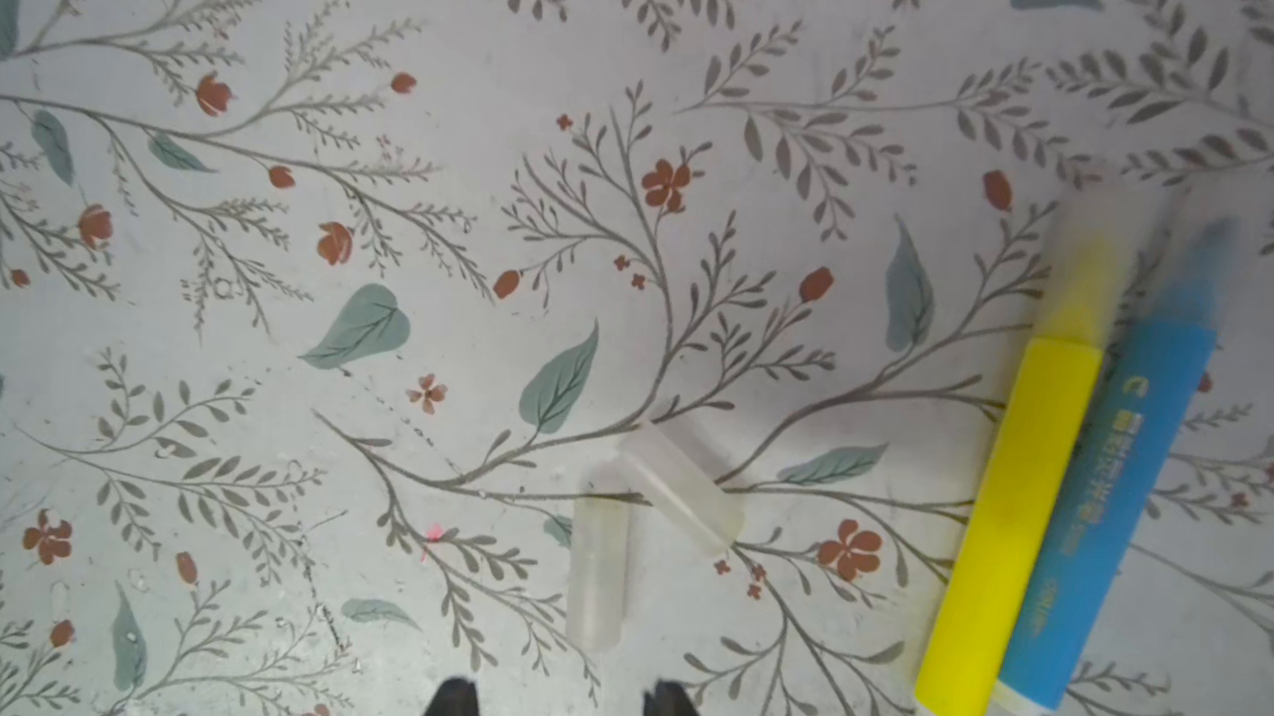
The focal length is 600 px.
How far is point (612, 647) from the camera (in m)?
0.18
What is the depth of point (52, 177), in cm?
18.9
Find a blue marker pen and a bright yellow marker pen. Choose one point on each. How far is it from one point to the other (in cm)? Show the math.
Blue marker pen: at (1128, 434), depth ≈ 14.7 cm
Bright yellow marker pen: at (1104, 219), depth ≈ 15.4 cm
Gap in the image plane ≈ 5.0 cm
Depth gap = 15.4 − 14.7 = 0.7 cm
Total distance = √(gap in the image plane² + depth gap²) = √(5.0² + 0.7²) = 5.0 cm
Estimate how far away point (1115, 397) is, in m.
0.15
